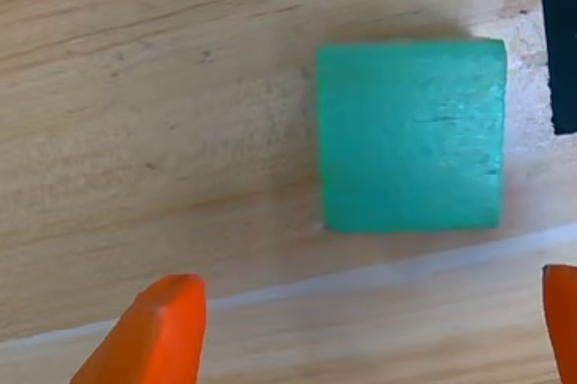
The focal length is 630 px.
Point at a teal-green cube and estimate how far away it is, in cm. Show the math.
Pixel: (412, 111)
Edge pixels: (410, 43), (416, 230)
Size in pixels = sqrt((416 - 410)**2 + (230 - 43)**2) = 187 px
True size ~ 4.0 cm
Depth = focal length * true size / size in pixels = 630 * 4.0 / 187 = 13.5 cm
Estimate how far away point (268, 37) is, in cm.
16.6
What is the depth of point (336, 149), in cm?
13.5
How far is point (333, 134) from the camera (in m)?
0.13
